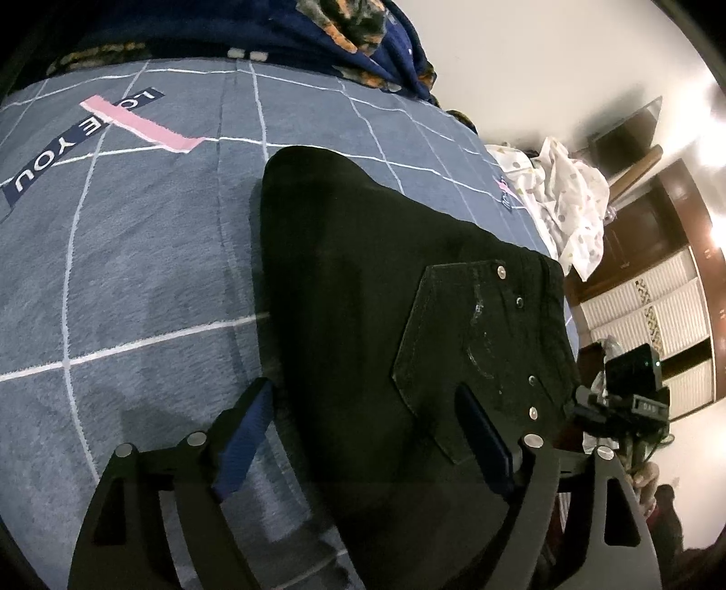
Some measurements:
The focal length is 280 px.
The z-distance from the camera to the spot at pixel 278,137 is 0.175 meters.
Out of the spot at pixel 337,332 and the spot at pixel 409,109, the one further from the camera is the spot at pixel 409,109.
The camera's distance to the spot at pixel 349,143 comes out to 0.222 meters.
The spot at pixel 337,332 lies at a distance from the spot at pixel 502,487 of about 0.084 meters.
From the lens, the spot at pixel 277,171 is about 0.130 meters away.
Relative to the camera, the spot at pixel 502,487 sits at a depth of 0.060 meters.
